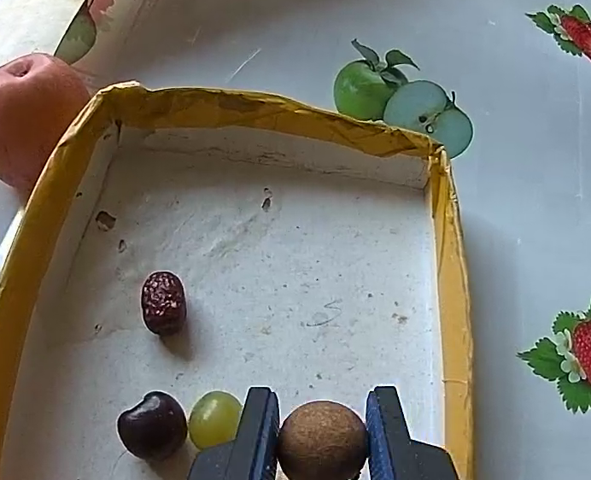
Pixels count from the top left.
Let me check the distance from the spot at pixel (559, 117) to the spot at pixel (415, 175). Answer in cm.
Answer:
About 13.5cm
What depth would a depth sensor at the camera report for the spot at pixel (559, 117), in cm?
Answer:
About 32.6cm
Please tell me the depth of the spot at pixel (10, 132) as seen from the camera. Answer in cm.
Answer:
About 23.7cm
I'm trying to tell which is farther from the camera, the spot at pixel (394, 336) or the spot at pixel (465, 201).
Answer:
The spot at pixel (465, 201)
